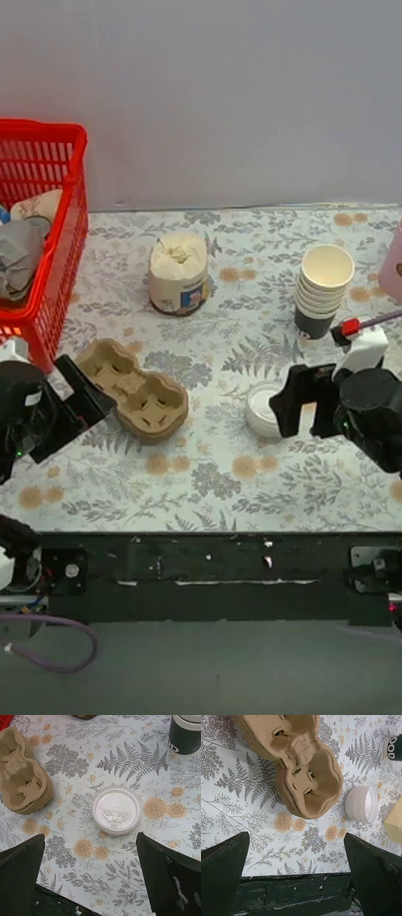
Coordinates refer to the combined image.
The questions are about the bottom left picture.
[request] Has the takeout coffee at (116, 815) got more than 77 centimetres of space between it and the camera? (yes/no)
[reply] No.
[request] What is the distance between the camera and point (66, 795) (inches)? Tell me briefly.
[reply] Point (66, 795) lies at roughly 15.3 inches from the camera.
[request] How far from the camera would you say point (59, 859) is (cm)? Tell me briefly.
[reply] The z-distance from the camera to point (59, 859) is 36.0 centimetres.
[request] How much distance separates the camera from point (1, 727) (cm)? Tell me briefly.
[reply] The estimated depth of point (1, 727) from the camera is 45.4 centimetres.
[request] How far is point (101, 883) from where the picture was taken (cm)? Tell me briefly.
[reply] In camera coordinates, point (101, 883) has a depth of 33.1 centimetres.
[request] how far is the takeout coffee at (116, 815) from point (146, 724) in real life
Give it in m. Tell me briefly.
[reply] The distance separating point (146, 724) and the takeout coffee at (116, 815) is roughly 0.234 metres.
